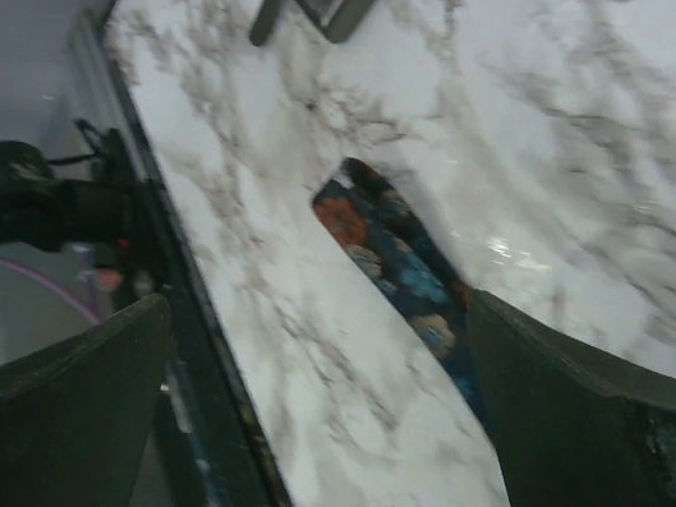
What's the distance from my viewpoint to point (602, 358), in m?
0.092 m
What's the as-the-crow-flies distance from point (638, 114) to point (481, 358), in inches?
6.3 in
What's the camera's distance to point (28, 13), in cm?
59.0 cm
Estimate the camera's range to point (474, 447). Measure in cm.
27.5 cm
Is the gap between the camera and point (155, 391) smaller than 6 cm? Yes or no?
no
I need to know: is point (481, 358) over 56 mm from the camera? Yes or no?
yes
